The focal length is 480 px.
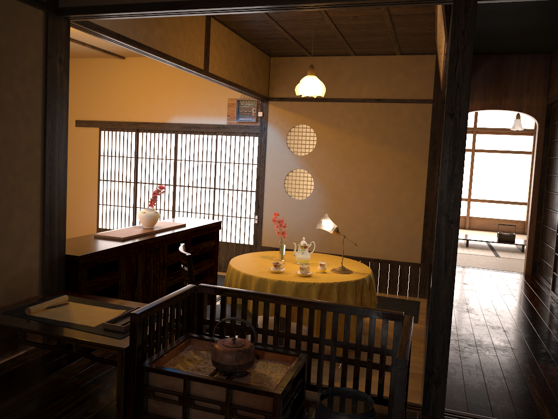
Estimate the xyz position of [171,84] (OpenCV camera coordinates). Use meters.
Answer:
(-1.57, -1.62, 7.05)

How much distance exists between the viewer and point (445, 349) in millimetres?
2322

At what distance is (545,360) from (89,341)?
2803 mm

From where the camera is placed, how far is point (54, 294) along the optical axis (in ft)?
9.47

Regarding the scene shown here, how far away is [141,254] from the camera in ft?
12.4

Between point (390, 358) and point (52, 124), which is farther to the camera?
point (390, 358)

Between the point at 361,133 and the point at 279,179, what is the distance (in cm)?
126

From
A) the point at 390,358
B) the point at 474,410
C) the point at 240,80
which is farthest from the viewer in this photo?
the point at 240,80

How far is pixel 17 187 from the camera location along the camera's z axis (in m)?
2.74

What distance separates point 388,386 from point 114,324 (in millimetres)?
2193

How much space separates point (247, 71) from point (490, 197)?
10.1 m

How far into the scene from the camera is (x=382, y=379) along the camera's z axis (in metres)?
2.39

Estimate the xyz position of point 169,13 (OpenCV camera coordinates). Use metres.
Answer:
(-0.62, -1.03, 2.74)

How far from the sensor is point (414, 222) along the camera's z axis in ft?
20.0

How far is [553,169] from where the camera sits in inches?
211

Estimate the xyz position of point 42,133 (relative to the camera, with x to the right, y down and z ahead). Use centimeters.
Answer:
(-141, -37, 288)

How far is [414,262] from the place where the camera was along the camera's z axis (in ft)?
20.1

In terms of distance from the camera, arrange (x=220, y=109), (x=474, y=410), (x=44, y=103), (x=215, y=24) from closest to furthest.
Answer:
(x=474, y=410)
(x=44, y=103)
(x=215, y=24)
(x=220, y=109)

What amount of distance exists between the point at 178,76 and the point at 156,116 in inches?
26.9

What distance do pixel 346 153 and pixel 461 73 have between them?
13.4 ft

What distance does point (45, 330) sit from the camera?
2.31 m

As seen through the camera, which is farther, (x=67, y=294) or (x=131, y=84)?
(x=131, y=84)

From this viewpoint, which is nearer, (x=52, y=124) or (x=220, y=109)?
(x=52, y=124)
